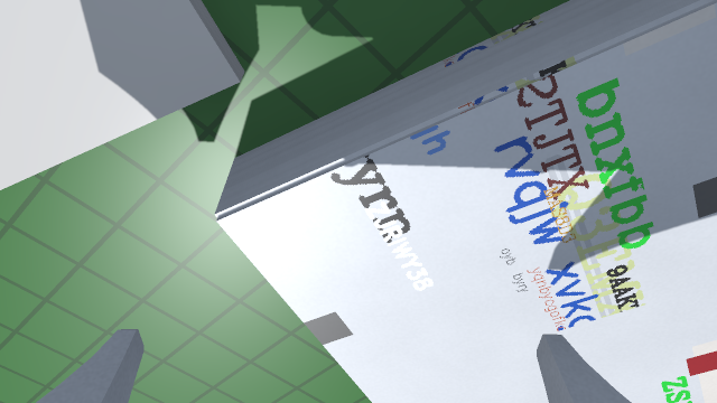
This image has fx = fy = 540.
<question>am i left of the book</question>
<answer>Yes.</answer>
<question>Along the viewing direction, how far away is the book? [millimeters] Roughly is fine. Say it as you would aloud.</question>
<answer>One hundred four millimetres.</answer>
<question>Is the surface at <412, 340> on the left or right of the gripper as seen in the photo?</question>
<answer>Right.</answer>
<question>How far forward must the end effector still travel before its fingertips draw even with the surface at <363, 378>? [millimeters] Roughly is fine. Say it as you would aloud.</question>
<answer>Thirteen millimetres.</answer>
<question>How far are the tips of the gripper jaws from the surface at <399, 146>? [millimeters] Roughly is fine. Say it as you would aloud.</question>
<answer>Forty millimetres.</answer>
